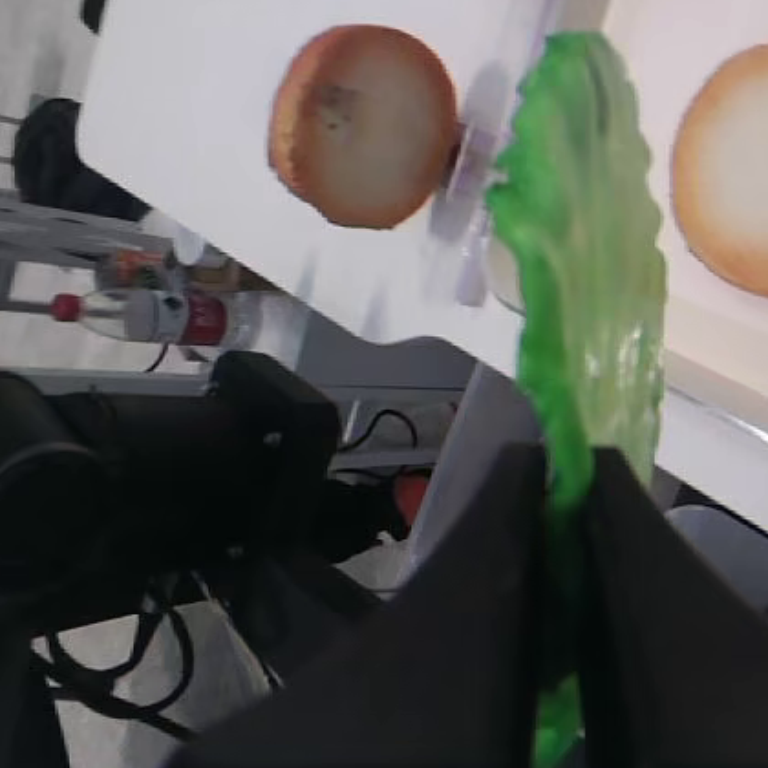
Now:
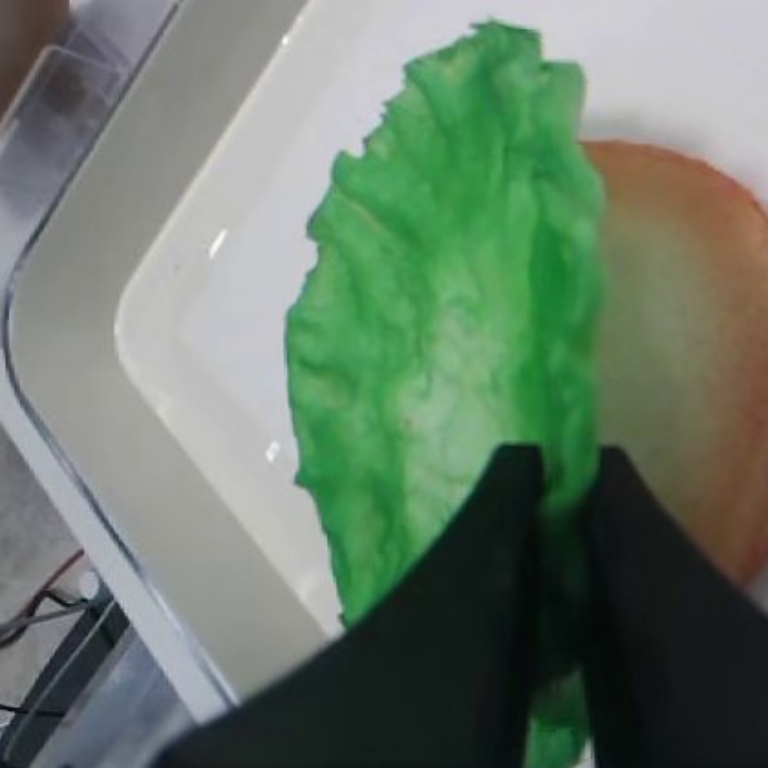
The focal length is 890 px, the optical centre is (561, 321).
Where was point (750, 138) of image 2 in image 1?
out of view
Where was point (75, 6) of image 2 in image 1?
[460, 114]
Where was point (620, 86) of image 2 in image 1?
out of view
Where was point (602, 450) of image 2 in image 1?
on the gripper
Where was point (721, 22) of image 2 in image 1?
out of view
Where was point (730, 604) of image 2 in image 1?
on the gripper
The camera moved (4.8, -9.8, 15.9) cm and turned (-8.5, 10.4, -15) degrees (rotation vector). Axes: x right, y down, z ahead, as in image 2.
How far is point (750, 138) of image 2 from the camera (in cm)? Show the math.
Same point in image 1: out of view, so can't triangulate
Depth by eye ≈ 17.4 cm
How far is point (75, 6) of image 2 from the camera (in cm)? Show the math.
Same point in image 1: (460, 114)
Lens distortion: small
Corrected for the turn = (460, 114) rotated by (8.5, -10.4, 15) degrees = (364, -83)
Shift in x = 364 - 75 = 289 px
Pixels from centre = 364 - 561 = -197 px
Depth = (focal length × move right - pixels from centre × move ahead) / shift = (890 × 4.8 - (-197) × 15.9) / 289 = (4272 - (-3132.3)) / 289 = 7404.3 / 289 = 25.6 cm
